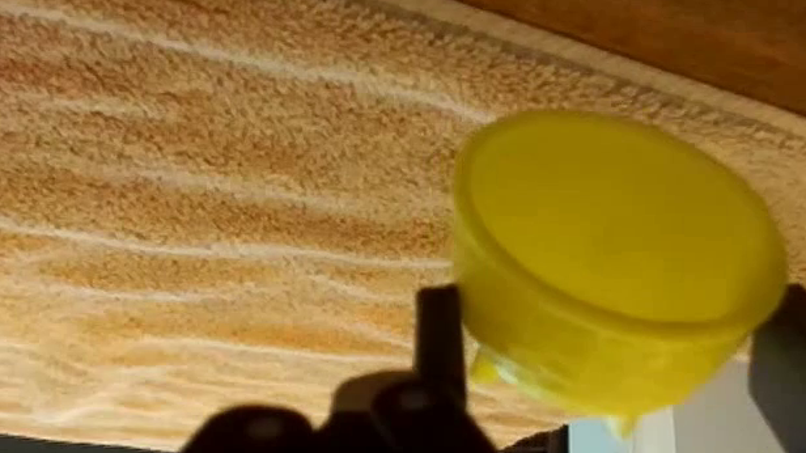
I'm curious how wide the yellow cup @ (622, 227) is. Give it in cm. Just the number. 5.2
Which is farther out, the orange towel @ (183, 168) or the yellow cup @ (622, 227)? orange towel
